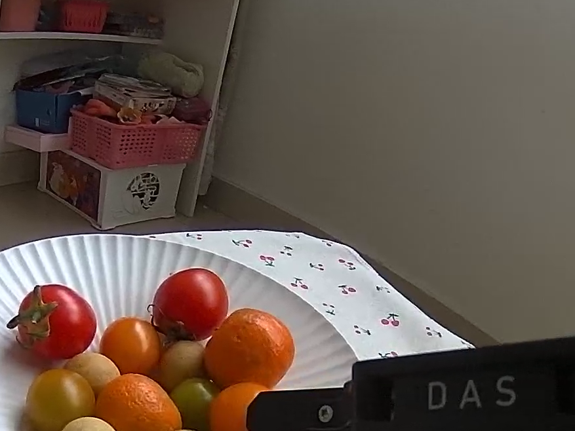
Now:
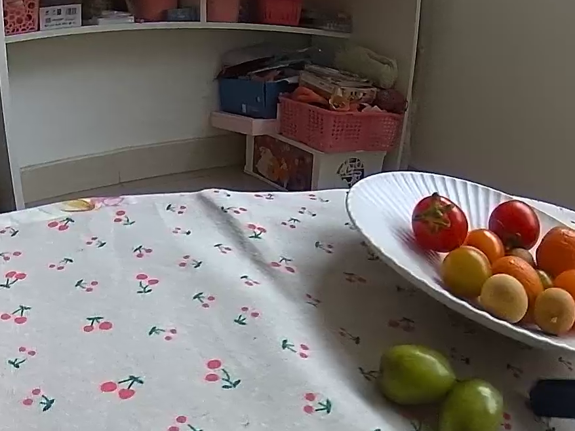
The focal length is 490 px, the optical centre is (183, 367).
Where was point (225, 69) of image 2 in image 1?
[22, 80]
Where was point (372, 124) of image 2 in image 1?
[168, 136]
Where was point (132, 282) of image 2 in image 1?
out of view
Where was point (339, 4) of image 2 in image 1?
[152, 8]
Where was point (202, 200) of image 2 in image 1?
out of view
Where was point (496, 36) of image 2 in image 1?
[318, 40]
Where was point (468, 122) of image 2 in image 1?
[278, 131]
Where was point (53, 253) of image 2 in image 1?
out of view
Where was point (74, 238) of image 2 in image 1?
out of view
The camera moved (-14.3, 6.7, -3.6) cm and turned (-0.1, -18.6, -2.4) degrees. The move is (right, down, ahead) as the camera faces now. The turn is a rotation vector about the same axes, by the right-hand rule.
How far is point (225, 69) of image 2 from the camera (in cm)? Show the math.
Same point in image 1: (22, 80)
Lens distortion: too large to triangulate
Estimated depth ≈ 115.7 cm
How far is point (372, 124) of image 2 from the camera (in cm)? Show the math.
Same point in image 1: (168, 136)
Lens distortion: too large to triangulate
Estimated depth ≈ 102.1 cm
